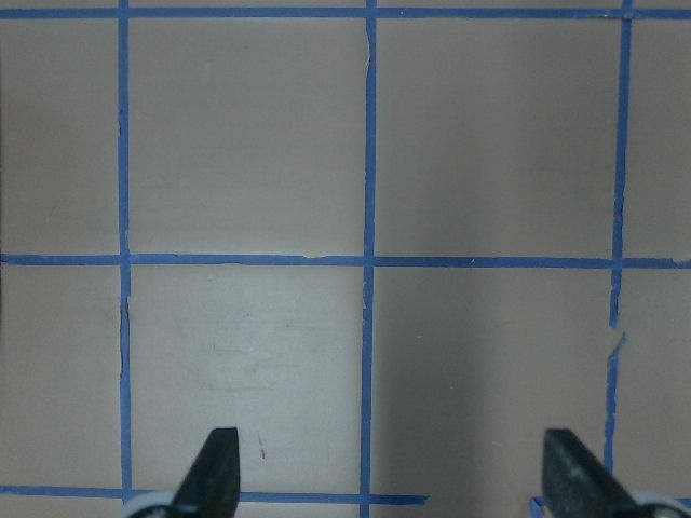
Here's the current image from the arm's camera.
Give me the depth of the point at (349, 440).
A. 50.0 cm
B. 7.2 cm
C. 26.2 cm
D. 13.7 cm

A. 50.0 cm

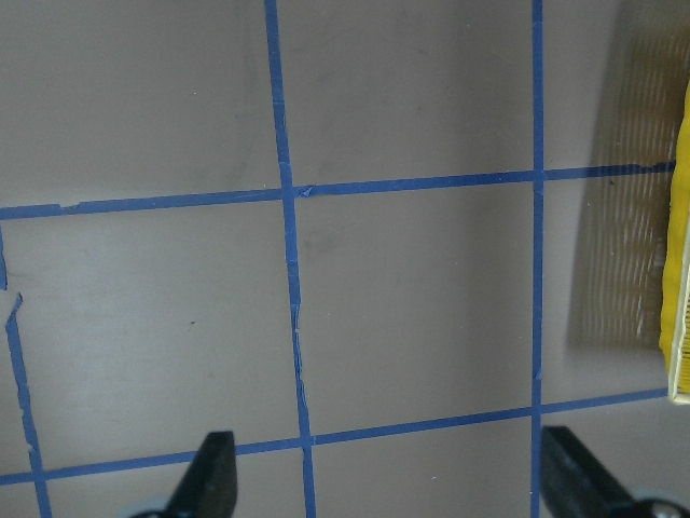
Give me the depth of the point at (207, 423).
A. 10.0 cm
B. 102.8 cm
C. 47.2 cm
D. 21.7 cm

C. 47.2 cm

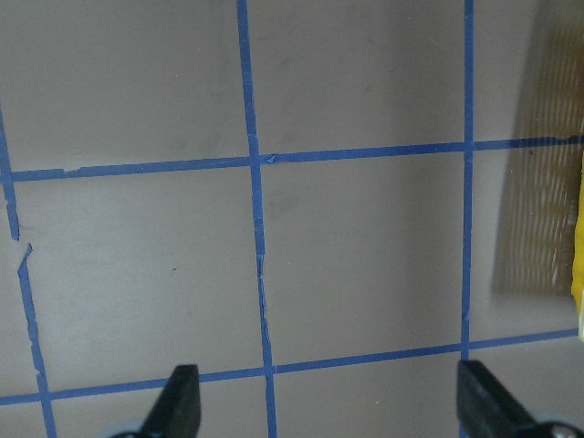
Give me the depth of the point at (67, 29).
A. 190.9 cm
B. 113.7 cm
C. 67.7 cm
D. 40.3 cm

D. 40.3 cm

